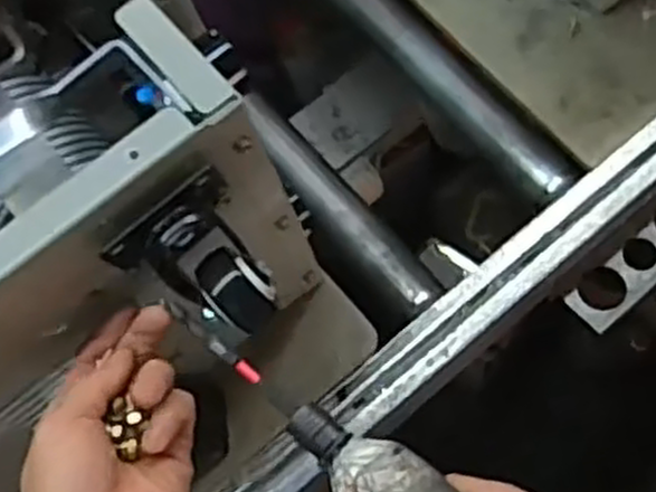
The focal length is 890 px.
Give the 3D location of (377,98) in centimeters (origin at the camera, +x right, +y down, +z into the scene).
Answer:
(6.1, -16.9, 103.4)

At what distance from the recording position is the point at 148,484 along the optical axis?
1.425 feet

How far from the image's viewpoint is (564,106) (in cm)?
72.0

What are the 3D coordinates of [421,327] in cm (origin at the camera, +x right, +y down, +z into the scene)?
(7.4, 6.2, 67.5)

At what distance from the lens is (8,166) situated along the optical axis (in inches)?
21.24

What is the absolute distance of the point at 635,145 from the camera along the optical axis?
0.69 metres

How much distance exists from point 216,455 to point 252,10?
869 millimetres

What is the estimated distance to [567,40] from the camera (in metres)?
0.73

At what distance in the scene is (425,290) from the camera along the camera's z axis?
70.3cm

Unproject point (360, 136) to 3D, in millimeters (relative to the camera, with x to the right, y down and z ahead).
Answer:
(39, -119, 985)

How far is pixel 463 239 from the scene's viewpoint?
1179 mm

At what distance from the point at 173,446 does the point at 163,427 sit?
0.046ft

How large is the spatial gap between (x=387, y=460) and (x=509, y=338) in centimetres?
77.9

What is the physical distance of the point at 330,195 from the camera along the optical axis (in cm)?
73.9

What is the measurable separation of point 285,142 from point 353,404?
235 mm

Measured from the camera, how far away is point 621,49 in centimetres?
72.8

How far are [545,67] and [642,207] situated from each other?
141 millimetres

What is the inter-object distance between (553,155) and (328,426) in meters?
0.40
